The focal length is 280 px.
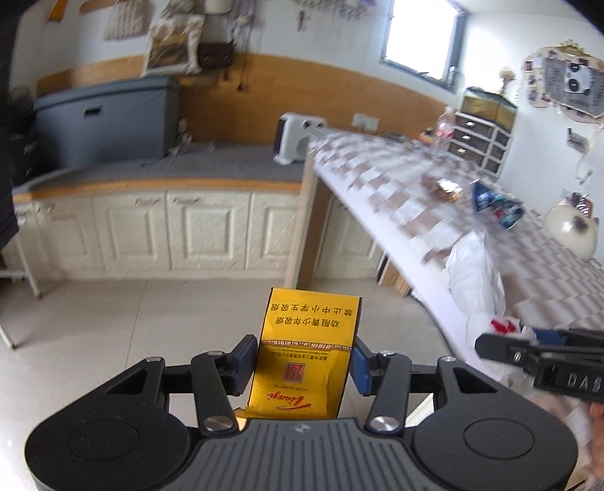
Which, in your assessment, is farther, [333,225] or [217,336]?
[333,225]

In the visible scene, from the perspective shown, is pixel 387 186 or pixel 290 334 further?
pixel 387 186

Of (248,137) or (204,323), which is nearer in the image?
(204,323)

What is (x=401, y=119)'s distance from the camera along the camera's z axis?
1532mm

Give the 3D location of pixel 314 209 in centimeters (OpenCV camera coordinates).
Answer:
(4.9, -25.7, 106.0)

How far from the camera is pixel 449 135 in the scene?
2.666ft

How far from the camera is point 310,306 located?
0.471 feet

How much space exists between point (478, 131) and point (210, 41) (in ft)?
4.99

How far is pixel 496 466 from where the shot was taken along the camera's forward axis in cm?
3.9

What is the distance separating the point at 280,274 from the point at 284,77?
1.08 metres

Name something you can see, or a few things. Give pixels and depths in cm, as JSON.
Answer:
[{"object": "yellow cigarette pack", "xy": [302, 355], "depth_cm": 13.2}]

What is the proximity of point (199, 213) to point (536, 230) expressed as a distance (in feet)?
3.74

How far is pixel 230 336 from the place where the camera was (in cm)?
104.5

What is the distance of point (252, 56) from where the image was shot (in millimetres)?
1145

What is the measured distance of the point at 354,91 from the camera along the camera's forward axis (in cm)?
138.1

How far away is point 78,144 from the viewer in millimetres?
876

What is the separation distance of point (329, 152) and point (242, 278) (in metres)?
0.82

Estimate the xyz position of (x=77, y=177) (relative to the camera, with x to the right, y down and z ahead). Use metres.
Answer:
(-0.945, -0.416, 0.850)
